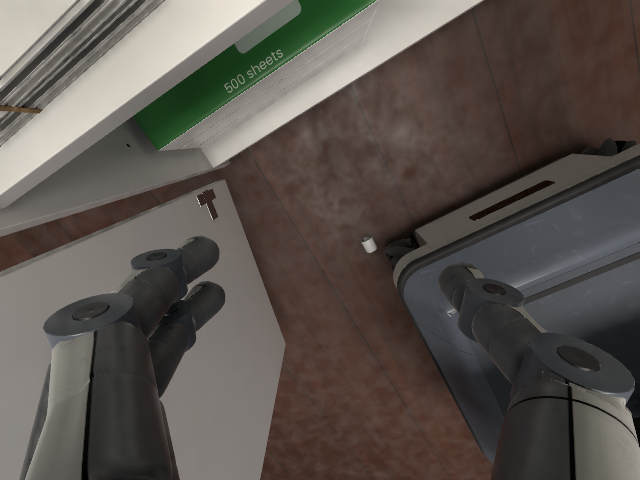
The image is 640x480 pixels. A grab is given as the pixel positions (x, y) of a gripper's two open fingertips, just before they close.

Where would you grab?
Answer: [[359, 247], [377, 238]]

